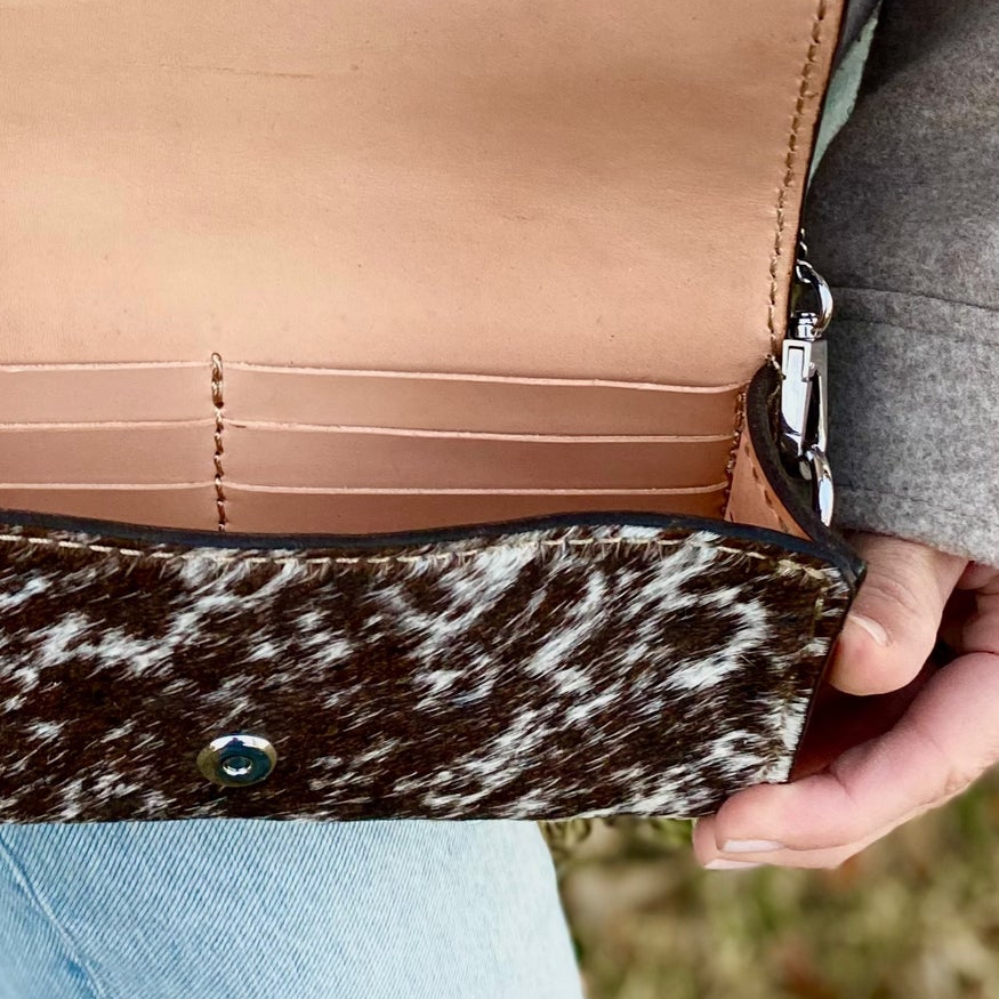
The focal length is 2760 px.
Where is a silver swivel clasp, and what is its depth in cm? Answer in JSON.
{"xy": [808, 384], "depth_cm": 46.2}
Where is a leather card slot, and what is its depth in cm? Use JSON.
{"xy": [474, 402], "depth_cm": 45.9}
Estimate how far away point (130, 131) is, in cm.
44.5
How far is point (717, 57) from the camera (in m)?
0.44
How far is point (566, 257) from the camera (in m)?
0.45
